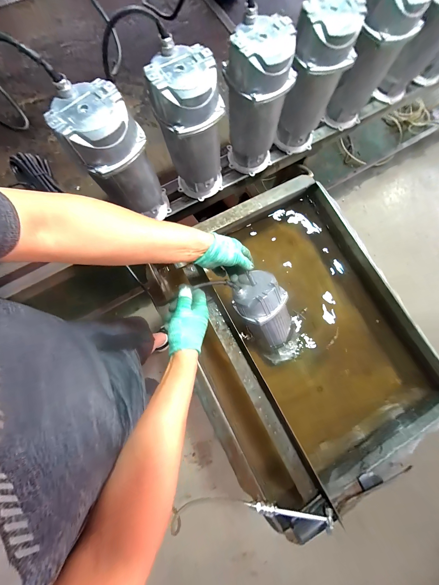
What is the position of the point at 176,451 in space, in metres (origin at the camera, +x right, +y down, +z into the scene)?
(-0.058, 0.219, 0.334)

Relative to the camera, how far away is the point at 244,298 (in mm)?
535

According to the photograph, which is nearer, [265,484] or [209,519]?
[265,484]

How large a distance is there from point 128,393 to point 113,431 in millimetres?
84

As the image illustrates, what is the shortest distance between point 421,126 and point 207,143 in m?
2.203

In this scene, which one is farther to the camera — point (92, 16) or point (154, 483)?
point (92, 16)

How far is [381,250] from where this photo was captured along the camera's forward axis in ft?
4.641

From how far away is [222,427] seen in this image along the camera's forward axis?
1.851 ft

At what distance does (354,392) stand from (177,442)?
587mm

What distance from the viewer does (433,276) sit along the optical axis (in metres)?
1.349

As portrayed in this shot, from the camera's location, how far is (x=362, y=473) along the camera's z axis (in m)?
0.537

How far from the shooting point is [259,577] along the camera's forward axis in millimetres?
1314

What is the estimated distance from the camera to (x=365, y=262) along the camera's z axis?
2.072ft

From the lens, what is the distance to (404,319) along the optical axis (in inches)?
23.32

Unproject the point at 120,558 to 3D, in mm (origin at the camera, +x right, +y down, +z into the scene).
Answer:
(-100, 269, 259)

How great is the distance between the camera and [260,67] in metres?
0.361

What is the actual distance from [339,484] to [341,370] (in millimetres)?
284

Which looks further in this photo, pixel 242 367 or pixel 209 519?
pixel 209 519

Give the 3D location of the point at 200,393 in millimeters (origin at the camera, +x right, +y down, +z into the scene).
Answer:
(-44, 252, 594)

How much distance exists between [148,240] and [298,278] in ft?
2.008

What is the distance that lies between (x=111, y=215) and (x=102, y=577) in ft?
1.328

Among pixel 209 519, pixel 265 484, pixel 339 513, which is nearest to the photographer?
pixel 339 513

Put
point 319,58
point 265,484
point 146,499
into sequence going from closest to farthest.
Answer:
point 146,499 → point 319,58 → point 265,484
